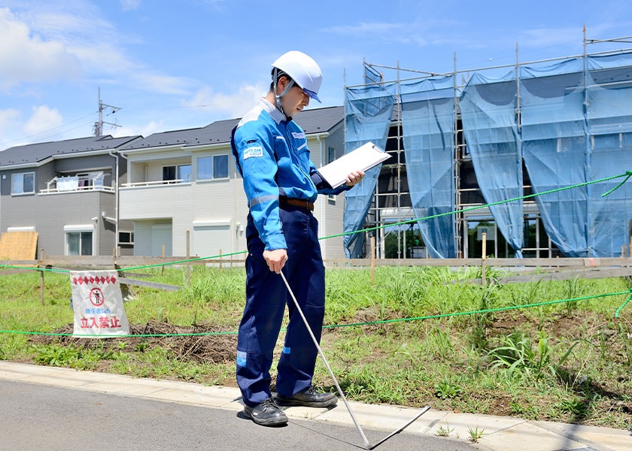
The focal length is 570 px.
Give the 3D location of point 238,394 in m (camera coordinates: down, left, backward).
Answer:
(1.16, 0.53, -3.88)

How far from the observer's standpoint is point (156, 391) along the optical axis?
13.2 feet

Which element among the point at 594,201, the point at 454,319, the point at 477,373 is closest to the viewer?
the point at 477,373

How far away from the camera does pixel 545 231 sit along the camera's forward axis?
20.2 m

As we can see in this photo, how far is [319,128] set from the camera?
22.8 m

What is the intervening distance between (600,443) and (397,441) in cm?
97

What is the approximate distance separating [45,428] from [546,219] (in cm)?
1815

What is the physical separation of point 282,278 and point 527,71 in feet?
61.0

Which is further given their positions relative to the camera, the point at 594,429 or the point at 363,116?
the point at 363,116

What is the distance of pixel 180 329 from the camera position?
5.92m

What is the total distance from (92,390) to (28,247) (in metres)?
26.9

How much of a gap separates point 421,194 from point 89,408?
60.5 feet

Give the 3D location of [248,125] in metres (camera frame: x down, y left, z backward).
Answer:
(-0.58, 0.39, -3.30)

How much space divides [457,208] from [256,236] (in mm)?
18262

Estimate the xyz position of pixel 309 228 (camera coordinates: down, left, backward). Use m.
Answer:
(0.02, 0.04, -3.44)

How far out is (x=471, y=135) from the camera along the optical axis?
20.2 m

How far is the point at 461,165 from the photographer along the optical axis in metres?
21.9

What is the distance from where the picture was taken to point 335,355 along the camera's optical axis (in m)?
4.93

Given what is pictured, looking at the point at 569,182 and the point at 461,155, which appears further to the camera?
the point at 461,155

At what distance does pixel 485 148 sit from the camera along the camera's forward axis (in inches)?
787

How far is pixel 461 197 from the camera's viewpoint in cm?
2195

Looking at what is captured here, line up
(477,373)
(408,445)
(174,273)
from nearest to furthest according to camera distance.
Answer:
(408,445)
(477,373)
(174,273)

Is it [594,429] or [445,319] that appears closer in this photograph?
[594,429]
